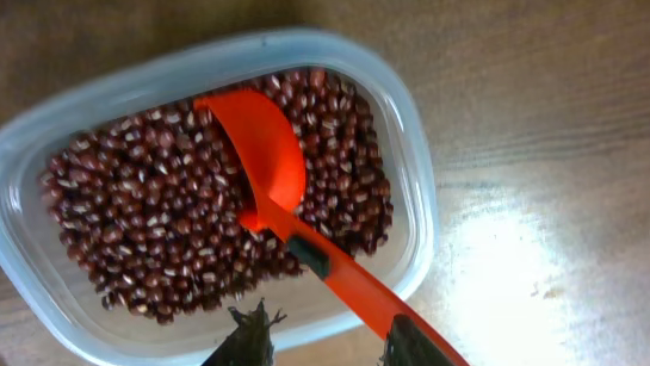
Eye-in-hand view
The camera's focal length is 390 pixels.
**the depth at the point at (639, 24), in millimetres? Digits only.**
193

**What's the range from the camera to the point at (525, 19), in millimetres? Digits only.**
190

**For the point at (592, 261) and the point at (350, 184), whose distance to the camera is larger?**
point at (592, 261)

